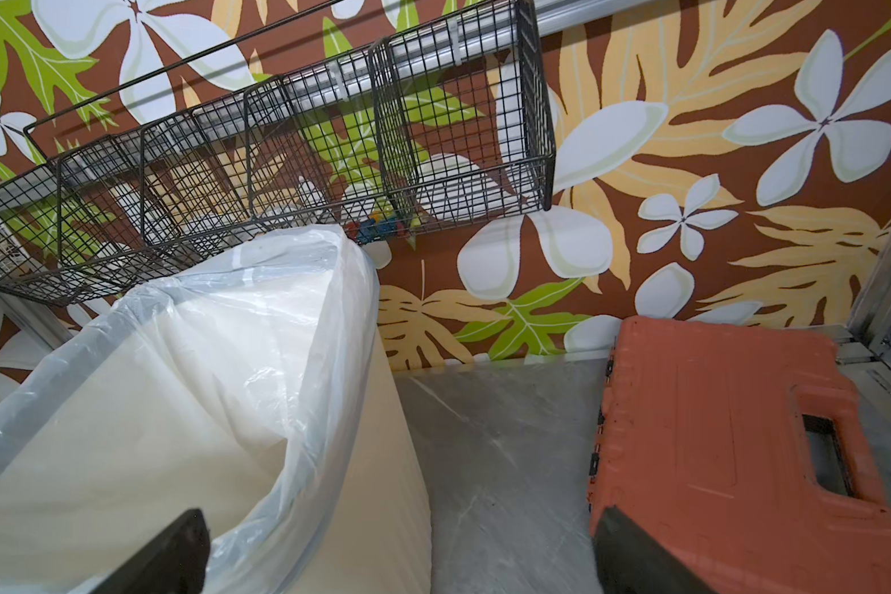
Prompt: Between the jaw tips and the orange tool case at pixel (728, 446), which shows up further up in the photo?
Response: In the photo, the orange tool case at pixel (728, 446) appears further up.

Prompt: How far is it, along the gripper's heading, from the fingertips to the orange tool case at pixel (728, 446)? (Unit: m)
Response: I'd say 0.193 m.

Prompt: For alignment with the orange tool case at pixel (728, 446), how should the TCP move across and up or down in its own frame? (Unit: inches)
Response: Move the gripper 11.5 in to the right and 6.4 in down.

